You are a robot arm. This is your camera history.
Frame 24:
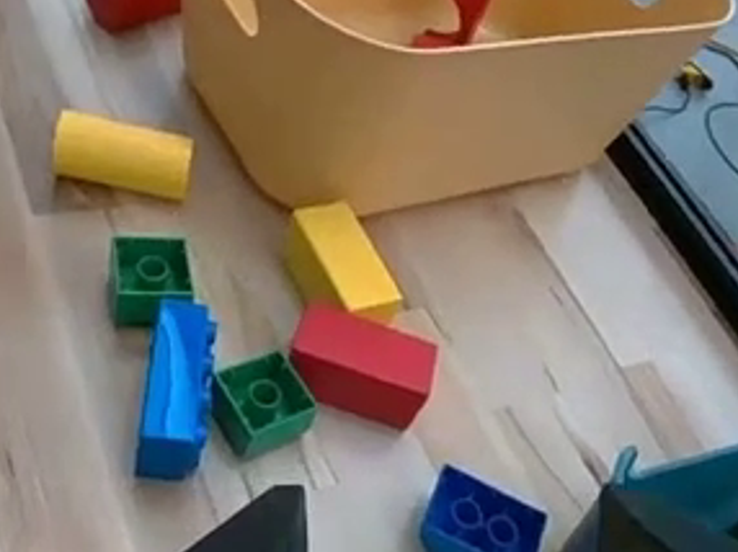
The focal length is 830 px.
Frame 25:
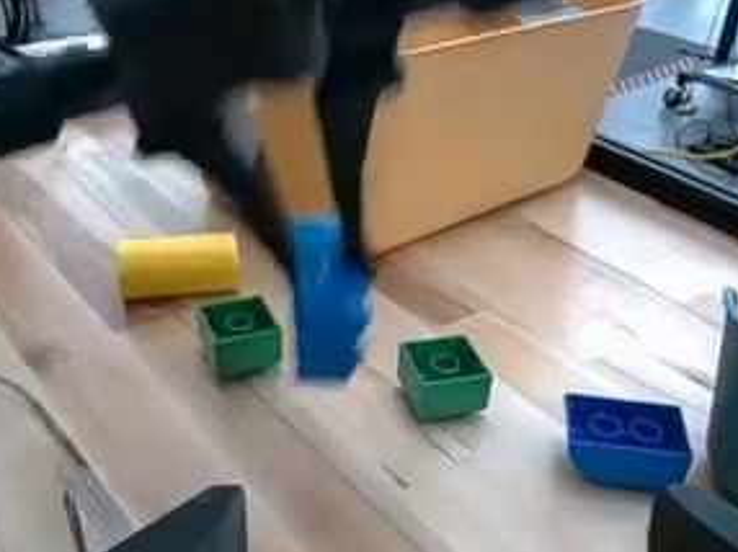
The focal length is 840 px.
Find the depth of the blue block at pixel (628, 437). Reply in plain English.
From where the picture was taken, the blue block at pixel (628, 437) is about 12.9 in away.
